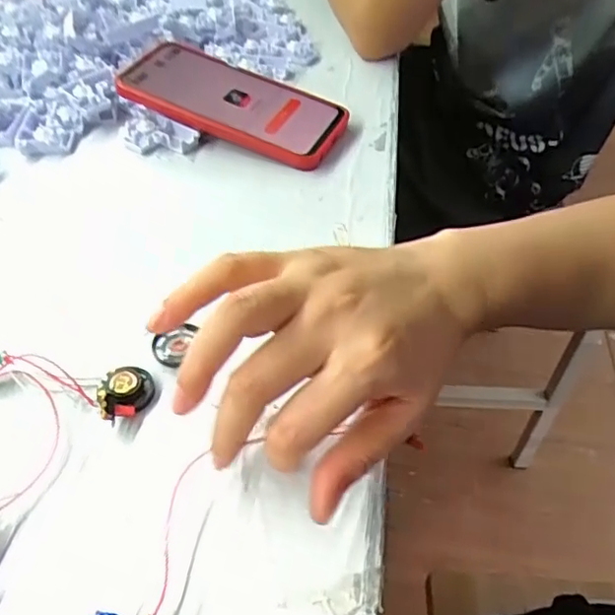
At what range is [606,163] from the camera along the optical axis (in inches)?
45.94

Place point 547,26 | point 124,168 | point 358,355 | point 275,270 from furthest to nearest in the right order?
point 547,26, point 124,168, point 275,270, point 358,355

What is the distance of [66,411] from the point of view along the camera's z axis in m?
0.272

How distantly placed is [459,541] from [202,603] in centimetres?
83.6

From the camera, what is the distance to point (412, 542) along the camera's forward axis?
0.971 meters

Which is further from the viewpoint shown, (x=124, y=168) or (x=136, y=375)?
(x=124, y=168)

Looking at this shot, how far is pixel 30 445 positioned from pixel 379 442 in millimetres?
152

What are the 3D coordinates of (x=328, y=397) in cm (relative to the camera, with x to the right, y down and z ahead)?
(0.8, 3.2, 21.5)

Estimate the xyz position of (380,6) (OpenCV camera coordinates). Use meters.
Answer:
(0.088, -0.362, 0.719)

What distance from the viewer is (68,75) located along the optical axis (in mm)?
471

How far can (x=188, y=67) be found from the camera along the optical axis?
1.499 feet

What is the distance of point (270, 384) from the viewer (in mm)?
216

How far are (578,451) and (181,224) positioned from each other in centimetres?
94.3

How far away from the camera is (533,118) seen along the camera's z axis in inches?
27.59

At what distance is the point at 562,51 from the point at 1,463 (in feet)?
2.161

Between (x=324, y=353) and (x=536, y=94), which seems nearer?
(x=324, y=353)

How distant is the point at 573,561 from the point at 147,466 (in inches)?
35.17

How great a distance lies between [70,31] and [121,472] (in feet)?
1.293

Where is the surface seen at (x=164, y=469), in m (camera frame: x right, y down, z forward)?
(-0.061, 0.069, 0.254)

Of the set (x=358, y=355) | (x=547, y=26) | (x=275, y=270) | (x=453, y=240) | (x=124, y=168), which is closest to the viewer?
(x=358, y=355)

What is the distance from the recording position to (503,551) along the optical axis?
0.943m

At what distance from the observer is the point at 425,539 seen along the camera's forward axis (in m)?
0.971
